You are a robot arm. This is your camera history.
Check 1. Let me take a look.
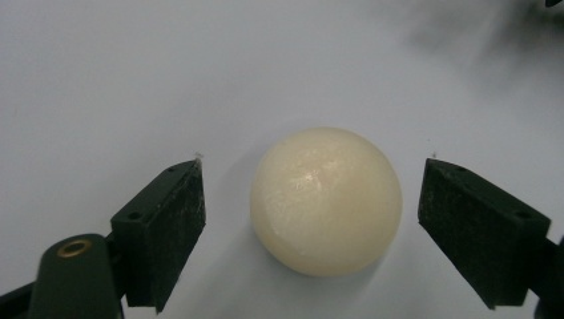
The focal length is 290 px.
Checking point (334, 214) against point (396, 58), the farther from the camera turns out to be point (396, 58).
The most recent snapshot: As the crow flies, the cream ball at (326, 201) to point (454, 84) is 14.2 centimeters.
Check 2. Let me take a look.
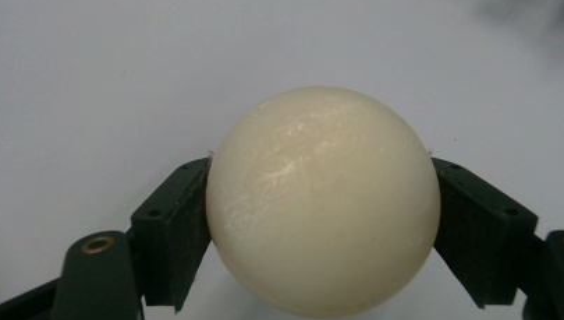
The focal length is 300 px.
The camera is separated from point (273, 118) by 8.1 centimeters.
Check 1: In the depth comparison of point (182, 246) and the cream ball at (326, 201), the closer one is point (182, 246).
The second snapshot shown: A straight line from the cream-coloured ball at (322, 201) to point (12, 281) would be 17.7 centimeters long.
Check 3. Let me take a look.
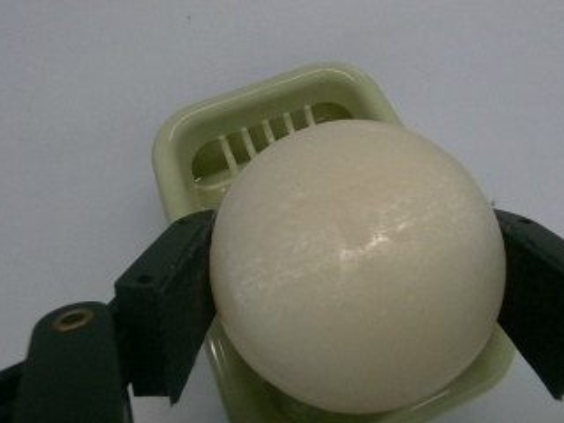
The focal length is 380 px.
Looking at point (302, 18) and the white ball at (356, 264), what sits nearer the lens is the white ball at (356, 264).
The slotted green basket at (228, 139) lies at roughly 14.8 centimeters from the camera.
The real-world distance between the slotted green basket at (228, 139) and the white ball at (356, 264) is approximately 9.4 centimeters.
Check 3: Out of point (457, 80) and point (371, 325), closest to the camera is point (371, 325).
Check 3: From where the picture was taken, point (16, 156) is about 17.8 centimeters away.
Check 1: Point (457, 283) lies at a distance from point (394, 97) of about 11.3 centimeters.
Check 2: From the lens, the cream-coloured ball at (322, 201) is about 7.2 centimeters away.
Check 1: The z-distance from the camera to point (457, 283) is 13.7 centimeters.
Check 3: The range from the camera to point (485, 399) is 12.4 centimeters.
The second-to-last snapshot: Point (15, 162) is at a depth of 18.4 centimeters.
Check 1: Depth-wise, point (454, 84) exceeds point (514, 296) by 12.7 centimeters.
